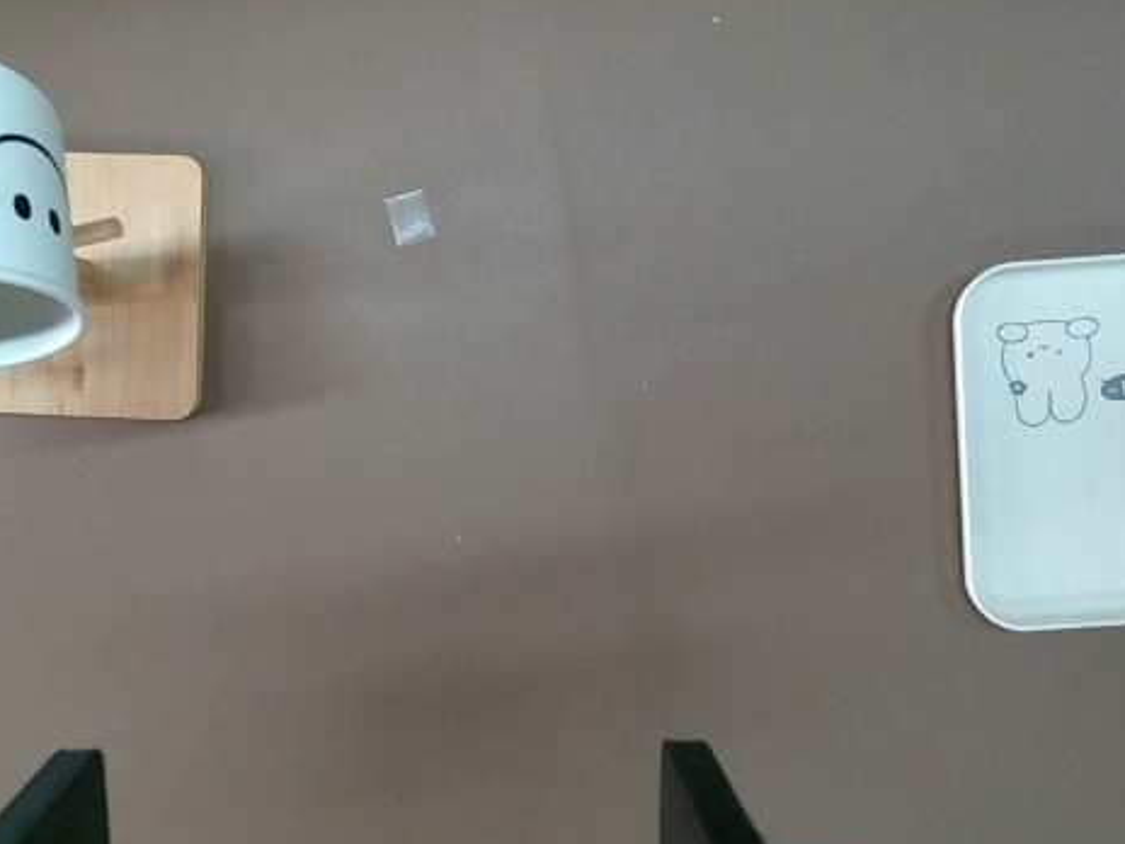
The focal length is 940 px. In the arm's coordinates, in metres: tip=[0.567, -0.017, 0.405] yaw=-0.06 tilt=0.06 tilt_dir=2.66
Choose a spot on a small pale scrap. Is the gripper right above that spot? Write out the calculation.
Small pale scrap: pixel (406, 207)
Where the gripper would land: (470, 469)
Offset right in the image ~ -0.036 m
Offset up in the image ~ 0.159 m
Image right, in the arm's axes = (cos(yaw), sin(yaw)) = (cos(-0.06), sin(-0.06)) = (0.998, -0.060)
Image up, in the arm's axes = (-sin(yaw), cos(yaw)) = (0.060, 0.998)
Move = offset right * image right + offset up * image up = -0.036 * (0.998, -0.060) + 0.159 * (0.060, 0.998) = (-0.026, 0.161) m
Goal = tip + move = (0.567, -0.017) + (-0.026, 0.161) = (0.541, 0.144) m
Length of the move = sqrt((-0.026)**2 + 0.161**2) = 0.163 m
Lined up (within 0.02 m)? 0.163 >= 0.02, so no
